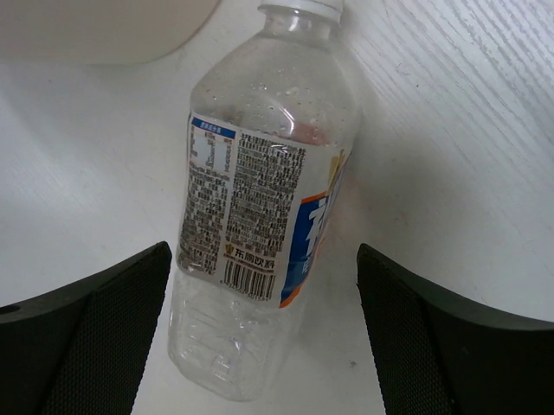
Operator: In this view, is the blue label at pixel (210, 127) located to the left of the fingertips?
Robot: Yes.
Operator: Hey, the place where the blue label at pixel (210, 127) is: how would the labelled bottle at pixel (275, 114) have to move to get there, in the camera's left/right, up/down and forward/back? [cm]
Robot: 2.4 left, 0.2 down, 1.1 forward
